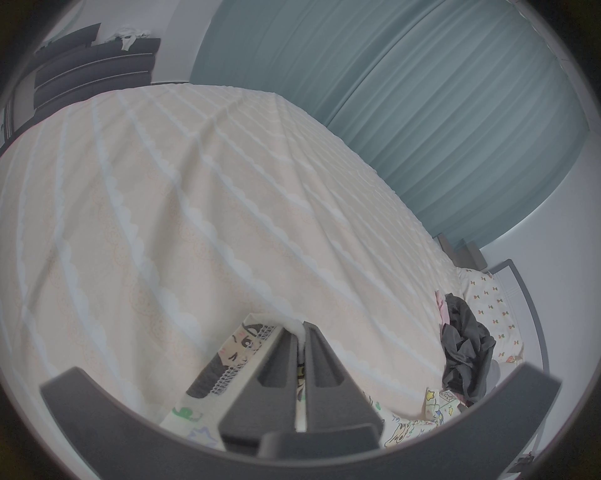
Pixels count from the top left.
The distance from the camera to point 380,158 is 1013 mm.
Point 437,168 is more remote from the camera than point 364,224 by 488 mm.
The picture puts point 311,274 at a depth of 210 mm.
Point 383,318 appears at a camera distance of 241 mm.
